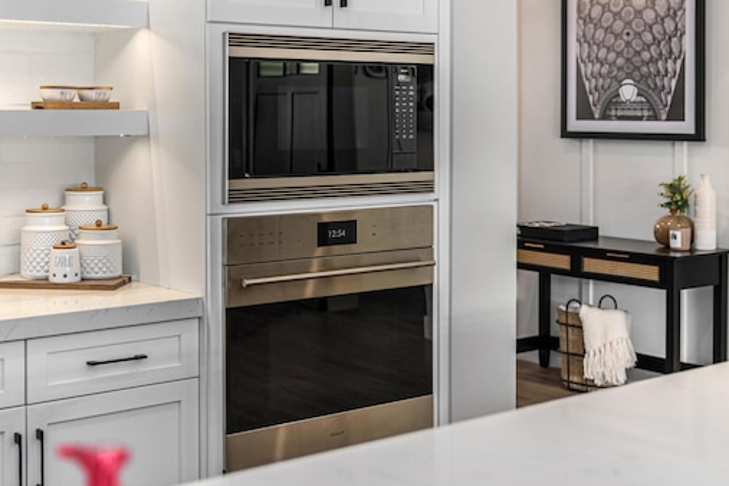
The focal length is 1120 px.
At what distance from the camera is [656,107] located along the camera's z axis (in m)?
5.65

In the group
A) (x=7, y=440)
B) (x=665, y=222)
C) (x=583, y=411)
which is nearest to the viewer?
(x=583, y=411)

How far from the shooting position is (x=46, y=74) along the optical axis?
3.56m

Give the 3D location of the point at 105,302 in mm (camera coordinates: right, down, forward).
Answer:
(-724, 167, 3131)

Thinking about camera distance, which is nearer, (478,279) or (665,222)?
(478,279)

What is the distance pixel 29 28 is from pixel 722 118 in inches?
134

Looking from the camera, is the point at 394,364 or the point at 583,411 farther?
the point at 394,364

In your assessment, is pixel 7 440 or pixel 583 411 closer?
pixel 583 411

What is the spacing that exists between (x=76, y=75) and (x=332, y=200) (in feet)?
3.11

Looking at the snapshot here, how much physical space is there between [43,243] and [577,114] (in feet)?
11.3

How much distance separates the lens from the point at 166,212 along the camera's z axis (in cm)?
338

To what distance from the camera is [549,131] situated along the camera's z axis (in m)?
6.24

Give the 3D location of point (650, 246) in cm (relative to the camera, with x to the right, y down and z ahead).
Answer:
(139, 2, 552)

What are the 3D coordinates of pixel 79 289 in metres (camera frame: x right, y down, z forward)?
(-0.85, 0.14, 3.33)

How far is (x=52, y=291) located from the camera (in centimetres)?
332

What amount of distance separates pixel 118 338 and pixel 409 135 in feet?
3.85

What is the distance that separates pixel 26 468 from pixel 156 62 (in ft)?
4.07

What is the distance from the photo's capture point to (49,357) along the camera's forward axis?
2.96 metres

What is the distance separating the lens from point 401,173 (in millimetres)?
3650

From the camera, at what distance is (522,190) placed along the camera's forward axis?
21.2ft

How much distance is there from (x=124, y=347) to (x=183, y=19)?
956mm

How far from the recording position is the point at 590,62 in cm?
594

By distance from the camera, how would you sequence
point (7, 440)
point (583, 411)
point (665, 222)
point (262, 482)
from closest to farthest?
point (262, 482) → point (583, 411) → point (7, 440) → point (665, 222)
